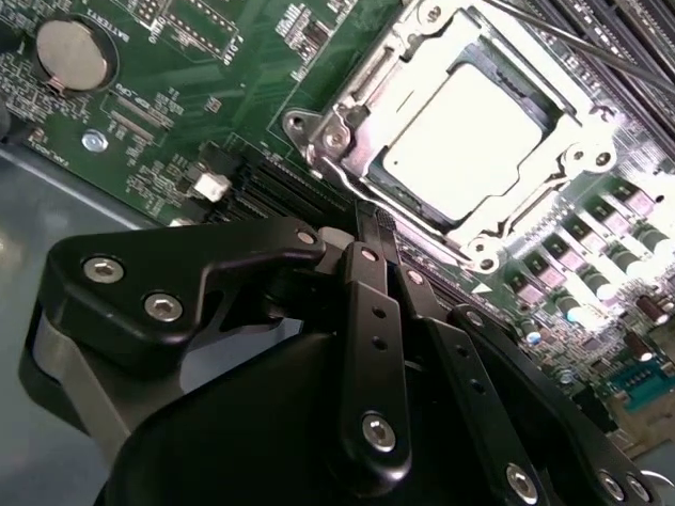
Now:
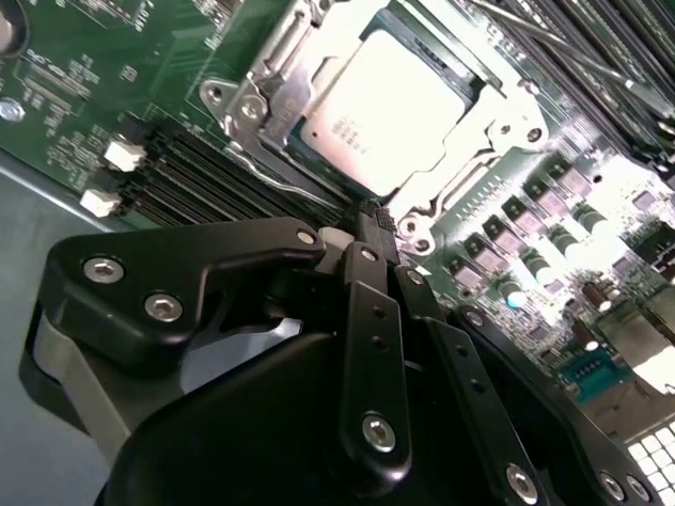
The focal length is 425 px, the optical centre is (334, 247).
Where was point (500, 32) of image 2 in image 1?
[577, 63]
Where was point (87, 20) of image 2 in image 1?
[176, 55]
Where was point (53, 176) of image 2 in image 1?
[130, 203]
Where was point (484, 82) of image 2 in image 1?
[561, 111]
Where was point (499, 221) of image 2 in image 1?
[561, 240]
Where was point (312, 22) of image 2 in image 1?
[400, 57]
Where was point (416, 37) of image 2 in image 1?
[497, 70]
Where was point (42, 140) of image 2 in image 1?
[122, 169]
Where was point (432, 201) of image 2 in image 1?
[500, 223]
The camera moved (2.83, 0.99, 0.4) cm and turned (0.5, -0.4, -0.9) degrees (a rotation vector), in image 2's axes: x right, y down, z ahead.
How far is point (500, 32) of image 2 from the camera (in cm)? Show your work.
In image 1: (577, 63)
Lens distortion: small
Corrected for the turn = (577, 63) rotated by (-0.5, 0.4, 0.9) degrees = (583, 71)
Shift in x = 583 − 500 = 83 px
Pixels from centre = 583 − 334 = 249 px
Depth = (focal length × move right − pixels from centre × move ahead) / shift = (425 × 2.83 − 249 × 0.4) / 83 = (1202.75 − 99.6) / 83 = 1103.15 / 83 = 13.3 cm
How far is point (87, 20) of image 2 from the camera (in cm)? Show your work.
In image 1: (176, 55)
Lens distortion: small
Corrected for the turn = (176, 55) rotated by (-0.5, 0.4, 0.9) degrees = (183, 58)
Shift in x = 183 − 87 = 96 px
Pixels from centre = 183 − 334 = -151 px
Depth = (focal length × move right − pixels from centre × move ahead) / shift = (425 × 2.83 − (-151) × 0.4) / 96 = (1202.75 − (-60.4)) / 96 = 1263.15 / 96 = 13.2 cm
